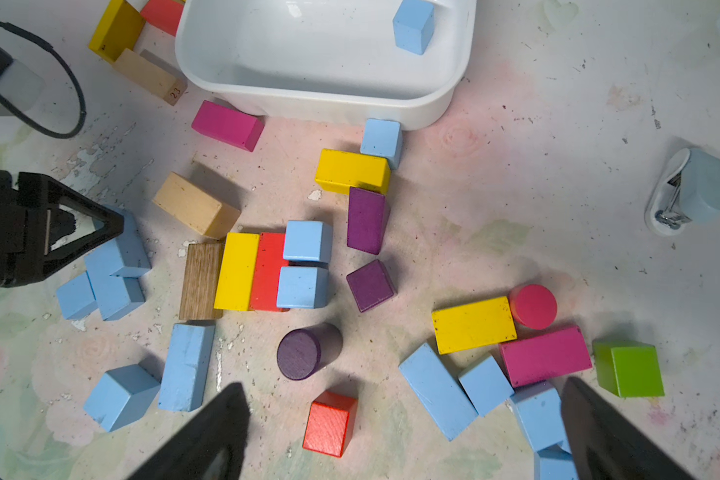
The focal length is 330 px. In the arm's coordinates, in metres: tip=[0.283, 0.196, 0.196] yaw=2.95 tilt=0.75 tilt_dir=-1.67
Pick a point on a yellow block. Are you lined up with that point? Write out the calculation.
Yellow block: pixel (472, 325)
Going straight down, the gripper lands at: (418, 339)
Error right in the picture ≈ 0.042 m
Error up in the picture ≈ 0.011 m
Picture right, in the arm's axes = (cos(yaw), sin(yaw)) = (cos(2.95), sin(2.95)) = (-0.982, 0.190)
Picture up, in the arm's axes = (-sin(yaw), cos(yaw)) = (-0.190, -0.982)
Move = error right * picture right + error up * picture up = 0.042 * (-0.982, 0.190) + 0.011 * (-0.190, -0.982) = (-0.043, -0.003) m
Goal = tip + move = (0.283, 0.196) + (-0.043, -0.003) = (0.240, 0.193) m
Distance to move = sqrt((-0.043)^2 + (-0.003)^2) = 0.043 m
Lined up (within 0.02 m)? 0.043 >= 0.02, so no
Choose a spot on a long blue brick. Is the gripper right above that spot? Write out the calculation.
Long blue brick: pixel (446, 401)
Going straight down, the gripper lands at: (418, 339)
Error right in the picture ≈ 0.020 m
Error up in the picture ≈ -0.038 m
Picture right, in the arm's axes = (cos(yaw), sin(yaw)) = (cos(2.95), sin(2.95)) = (-0.982, 0.190)
Picture up, in the arm's axes = (-sin(yaw), cos(yaw)) = (-0.190, -0.982)
Move = error right * picture right + error up * picture up = 0.020 * (-0.982, 0.190) + (-0.038) * (-0.190, -0.982) = (-0.012, 0.041) m
Goal = tip + move = (0.283, 0.196) + (-0.012, 0.041) = (0.271, 0.237) m
Distance to move = sqrt((-0.012)^2 + 0.041^2) = 0.043 m
Lined up (within 0.02 m)? 0.043 >= 0.02, so no
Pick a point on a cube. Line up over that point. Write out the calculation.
Cube: pixel (120, 399)
Going straight down, the gripper lands at: (418, 339)
Error right in the picture ≈ -0.226 m
Error up in the picture ≈ -0.040 m
Picture right, in the arm's axes = (cos(yaw), sin(yaw)) = (cos(2.95), sin(2.95)) = (-0.982, 0.190)
Picture up, in the arm's axes = (-sin(yaw), cos(yaw)) = (-0.190, -0.982)
Move = error right * picture right + error up * picture up = -0.226 * (-0.982, 0.190) + (-0.040) * (-0.190, -0.982) = (0.230, -0.004) m
Goal = tip + move = (0.283, 0.196) + (0.230, -0.004) = (0.513, 0.192) m
Distance to move = sqrt(0.230^2 + (-0.004)^2) = 0.230 m
Lined up already (within 0.02 m)? 0.230 >= 0.02, so no
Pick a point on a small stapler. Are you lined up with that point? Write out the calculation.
Small stapler: pixel (689, 198)
Going straight down, the gripper lands at: (418, 339)
Error right in the picture ≈ 0.196 m
Error up in the picture ≈ 0.094 m
Picture right, in the arm's axes = (cos(yaw), sin(yaw)) = (cos(2.95), sin(2.95)) = (-0.982, 0.190)
Picture up, in the arm's axes = (-sin(yaw), cos(yaw)) = (-0.190, -0.982)
Move = error right * picture right + error up * picture up = 0.196 * (-0.982, 0.190) + 0.094 * (-0.190, -0.982) = (-0.210, -0.055) m
Goal = tip + move = (0.283, 0.196) + (-0.210, -0.055) = (0.073, 0.141) m
Distance to move = sqrt((-0.210)^2 + (-0.055)^2) = 0.217 m
Lined up (within 0.02 m)? 0.217 >= 0.02, so no
